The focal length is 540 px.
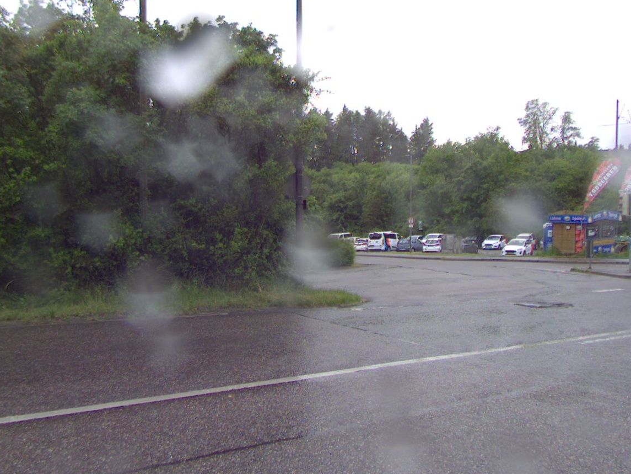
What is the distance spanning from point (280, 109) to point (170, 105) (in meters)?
2.70

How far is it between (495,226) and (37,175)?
60.7 m

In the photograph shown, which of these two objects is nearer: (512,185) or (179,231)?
(179,231)

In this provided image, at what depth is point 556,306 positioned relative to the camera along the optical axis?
11.7 metres

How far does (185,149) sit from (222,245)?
2070 millimetres

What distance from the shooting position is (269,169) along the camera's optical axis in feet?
35.5

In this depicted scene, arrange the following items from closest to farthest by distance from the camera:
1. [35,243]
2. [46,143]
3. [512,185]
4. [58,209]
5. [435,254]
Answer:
[46,143] → [58,209] → [35,243] → [435,254] → [512,185]

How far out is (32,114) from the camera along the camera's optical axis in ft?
35.6

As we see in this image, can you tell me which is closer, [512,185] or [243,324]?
[243,324]

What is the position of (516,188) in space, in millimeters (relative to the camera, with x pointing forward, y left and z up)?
(62905, -22046, 5154)

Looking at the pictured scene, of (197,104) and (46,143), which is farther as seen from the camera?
(197,104)

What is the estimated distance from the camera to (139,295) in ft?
31.0

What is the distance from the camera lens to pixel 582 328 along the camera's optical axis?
29.6 ft

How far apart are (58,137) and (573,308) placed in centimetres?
1050

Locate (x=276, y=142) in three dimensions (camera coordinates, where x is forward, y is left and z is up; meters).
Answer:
(11.40, 0.84, 1.92)

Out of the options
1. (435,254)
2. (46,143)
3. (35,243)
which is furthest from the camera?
(435,254)

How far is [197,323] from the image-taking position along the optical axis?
11090 mm

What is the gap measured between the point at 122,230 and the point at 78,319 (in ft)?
6.95

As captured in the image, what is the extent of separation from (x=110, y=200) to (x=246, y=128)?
3.17 metres

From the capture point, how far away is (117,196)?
11.2 m

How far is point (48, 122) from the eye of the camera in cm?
900

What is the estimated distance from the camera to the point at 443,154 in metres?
78.8

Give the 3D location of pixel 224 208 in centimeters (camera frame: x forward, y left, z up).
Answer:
(1120, 192, 56)
